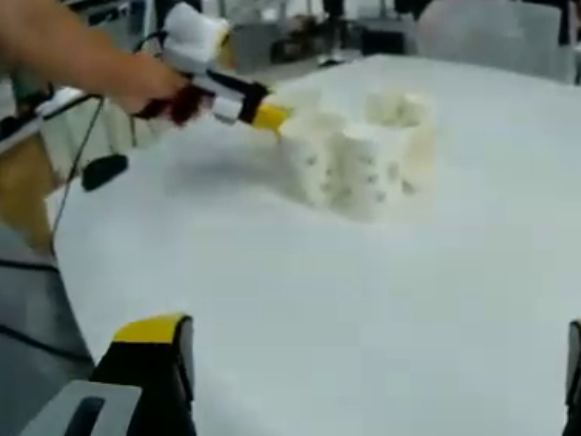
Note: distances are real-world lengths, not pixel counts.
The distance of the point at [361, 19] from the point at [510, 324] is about 5369 mm.
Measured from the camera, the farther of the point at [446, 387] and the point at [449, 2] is the point at [449, 2].
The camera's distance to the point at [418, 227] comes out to 302 mm.
